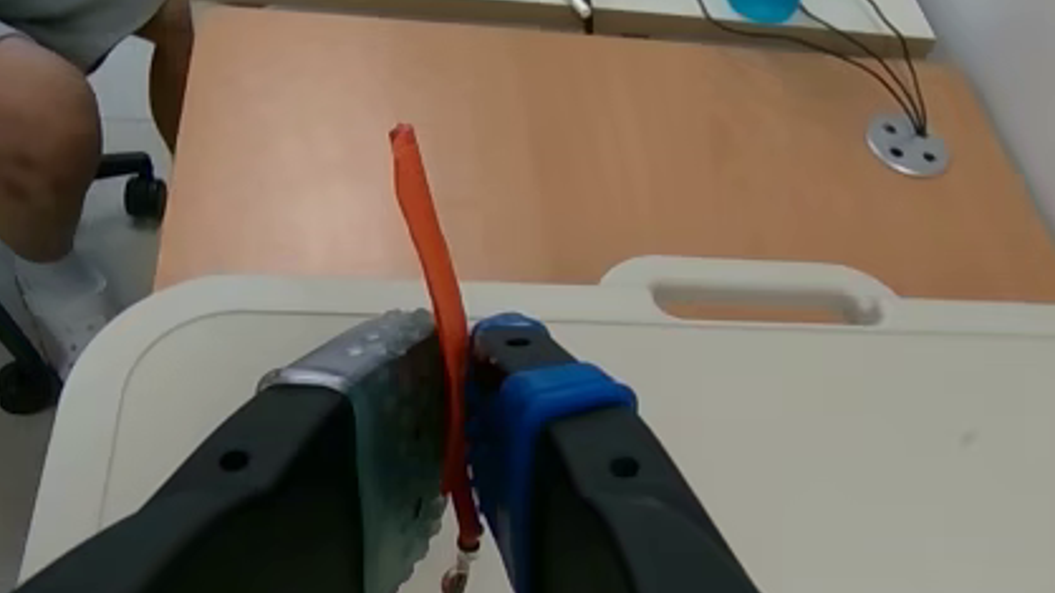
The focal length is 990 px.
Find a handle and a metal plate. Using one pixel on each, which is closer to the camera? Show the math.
Handle: pixel (677, 278), depth ≈ 42.5 cm
Metal plate: pixel (912, 152), depth ≈ 83.5 cm
Comparison: 42.5 < 83.5
Closer: handle
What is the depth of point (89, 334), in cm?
133.9
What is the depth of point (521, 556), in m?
0.11
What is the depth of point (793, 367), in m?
0.40
